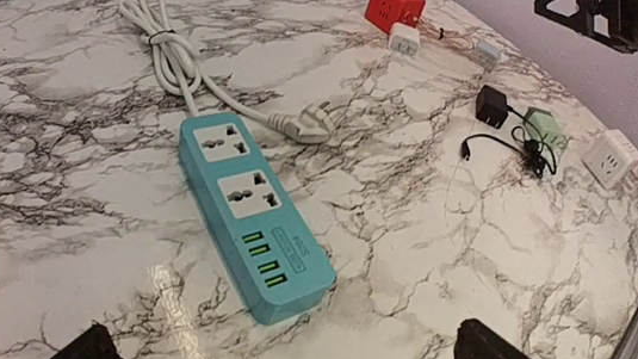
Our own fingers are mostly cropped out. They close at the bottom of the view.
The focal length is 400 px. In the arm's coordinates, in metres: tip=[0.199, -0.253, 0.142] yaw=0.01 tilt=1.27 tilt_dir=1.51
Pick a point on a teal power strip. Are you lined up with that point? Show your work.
Teal power strip: at (278, 265)
Spot straight below the gripper: below the image
Offset right in the image ≈ 0.019 m
Offset up in the image ≈ 0.087 m
Image right, in the arm's axes = (cos(yaw), sin(yaw)) = (cos(0.01), sin(0.01)) = (1.000, 0.010)
Image up, in the arm's axes = (-sin(yaw), cos(yaw)) = (-0.010, 1.000)
Move = offset right * image right + offset up * image up = 0.019 * (1.000, 0.010) + 0.087 * (-0.010, 1.000) = (0.018, 0.087) m
Goal = tip + move = (0.199, -0.253) + (0.018, 0.087) = (0.217, -0.166) m
Distance to move = sqrt(0.018^2 + 0.087^2) = 0.089 m
Lined up (within 0.02 m)? 0.089 >= 0.02, so no
